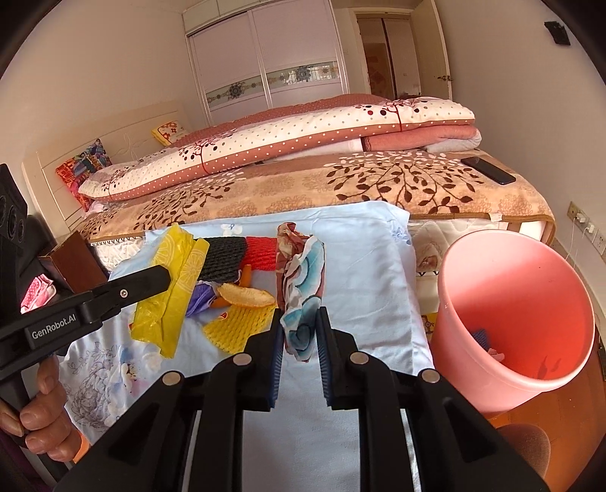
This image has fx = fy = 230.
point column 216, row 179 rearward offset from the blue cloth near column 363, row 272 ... 38.9 cm.
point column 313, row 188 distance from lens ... 47.6 cm.
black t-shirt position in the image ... Not found.
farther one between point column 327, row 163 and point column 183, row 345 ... Point column 327, row 163.
